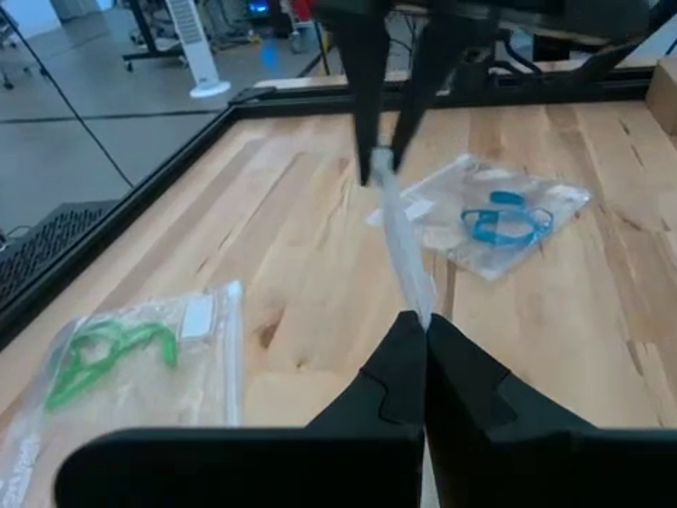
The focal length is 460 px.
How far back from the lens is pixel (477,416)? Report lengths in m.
0.060m

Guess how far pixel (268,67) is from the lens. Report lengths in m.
3.782m

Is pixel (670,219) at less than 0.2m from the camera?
no

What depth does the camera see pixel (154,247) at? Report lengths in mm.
481mm

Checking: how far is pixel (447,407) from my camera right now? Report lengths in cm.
7.4cm

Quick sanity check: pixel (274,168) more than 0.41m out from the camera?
yes

